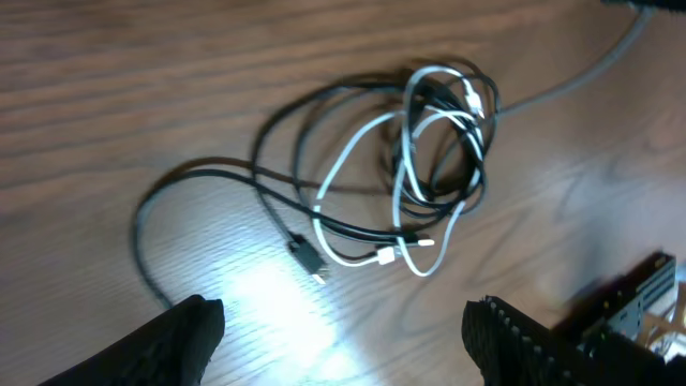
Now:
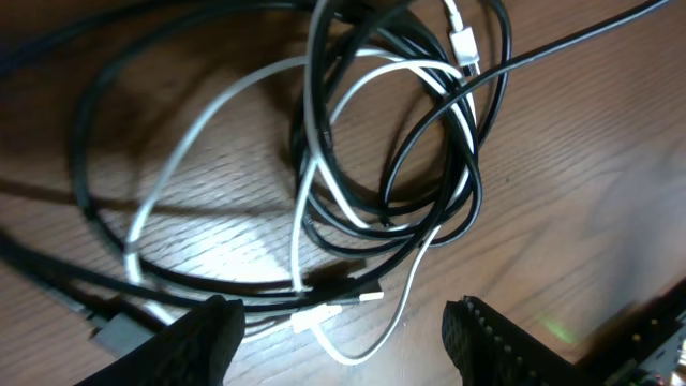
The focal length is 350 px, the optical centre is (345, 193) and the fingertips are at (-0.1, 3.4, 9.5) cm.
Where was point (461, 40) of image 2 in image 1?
[472, 99]
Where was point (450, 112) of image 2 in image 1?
[468, 138]
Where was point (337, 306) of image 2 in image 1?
[406, 247]
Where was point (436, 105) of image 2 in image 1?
[460, 135]
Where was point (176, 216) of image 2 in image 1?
[332, 191]
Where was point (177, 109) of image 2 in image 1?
[340, 138]
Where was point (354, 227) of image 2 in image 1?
[419, 200]
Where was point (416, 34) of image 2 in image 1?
[450, 98]
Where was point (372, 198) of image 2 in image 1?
[425, 187]
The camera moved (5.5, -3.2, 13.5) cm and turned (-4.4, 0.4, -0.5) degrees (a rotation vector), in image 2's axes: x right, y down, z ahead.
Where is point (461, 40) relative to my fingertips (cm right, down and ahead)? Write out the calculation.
In image 1: (472, 99)
Lens distortion: small
Without the rotation = (472, 99) rotated by (4.4, -0.4, 0.5) degrees = (473, 71)
Parallax in y = 71 - 40 = 31 px
Pixels from centre = 71 - 193 = -122 px
Depth = (focal length * move down - pixels from centre * move ahead) / parallax = (350 * (-3.2) - (-122) * 13.5) / 31 = (-1120 - (-1647)) / 31 = 527 / 31 = 17.0 cm
Right of the camera = (x - centre x) * depth / focal length = (461 - 345) * 17.0 / 350 = 5.6 cm
Down from the camera = (y - centre y) * depth / focal length = (40 - 193) * 17.0 / 350 = -7.4 cm
From the fingertips = (right, down, depth) - fingertips = (5.6, -7.4, 17.0) - (-0.1, 3.4, 9.5) = (5.7, -10.8, 7.5) cm
Between the fingers? no
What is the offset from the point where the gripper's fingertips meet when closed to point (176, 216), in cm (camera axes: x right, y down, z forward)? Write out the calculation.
In image 1: (332, 191)
Lens distortion: small
Without the rotation = (332, 191) rotated by (4.4, -0.4, 0.5) degrees = (330, 164)
Parallax in x = 330 - 176 = 154 px
Pixels from centre = 330 - 345 = -15 px
Depth = (focal length * move right - pixels from centre * move ahead) / parallax = (350 * 5.5 - (-15) * 13.5) / 154 = (1925 - (-202.5)) / 154 = 2127.5 / 154 = 13.8 cm
Right of the camera = (x - centre x) * depth / focal length = (176 - 345) * 13.8 / 350 = -6.7 cm
Down from the camera = (y - centre y) * depth / focal length = (216 - 193) * 13.8 / 350 = 0.9 cm
From the fingertips = (right, down, depth) - fingertips = (-6.7, 0.9, 13.8) - (-0.1, 3.4, 9.5) = (-6.6, -2.5, 4.3) cm
Between the fingers? no
